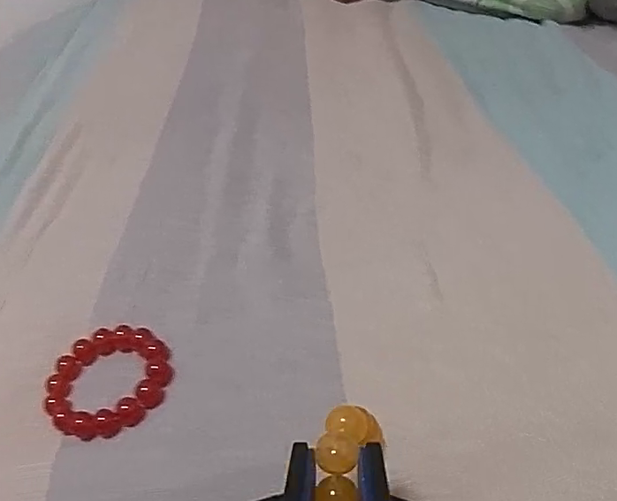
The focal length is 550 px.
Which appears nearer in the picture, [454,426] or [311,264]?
[454,426]

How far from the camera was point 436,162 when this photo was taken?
36.3cm

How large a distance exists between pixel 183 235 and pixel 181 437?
0.156 meters

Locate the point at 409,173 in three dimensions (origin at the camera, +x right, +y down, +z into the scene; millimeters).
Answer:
(67, -52, 358)

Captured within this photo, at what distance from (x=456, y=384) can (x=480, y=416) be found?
0.063ft

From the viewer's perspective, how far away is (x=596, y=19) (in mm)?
558

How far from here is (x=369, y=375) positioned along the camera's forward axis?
0.784 ft

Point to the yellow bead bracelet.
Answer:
[340, 474]

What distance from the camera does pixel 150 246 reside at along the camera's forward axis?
35.5 centimetres

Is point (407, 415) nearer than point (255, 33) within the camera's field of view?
Yes

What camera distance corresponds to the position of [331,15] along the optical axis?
0.652 meters

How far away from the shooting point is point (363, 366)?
24.3cm

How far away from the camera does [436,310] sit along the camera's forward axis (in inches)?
10.21

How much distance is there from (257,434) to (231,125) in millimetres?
313

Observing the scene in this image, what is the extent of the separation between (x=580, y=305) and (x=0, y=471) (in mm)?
309

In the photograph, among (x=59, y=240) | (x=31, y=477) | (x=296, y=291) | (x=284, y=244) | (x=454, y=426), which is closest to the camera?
(x=454, y=426)

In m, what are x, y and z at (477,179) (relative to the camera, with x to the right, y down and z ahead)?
(0.108, -0.047, 0.338)

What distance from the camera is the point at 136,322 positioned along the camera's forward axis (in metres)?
0.301
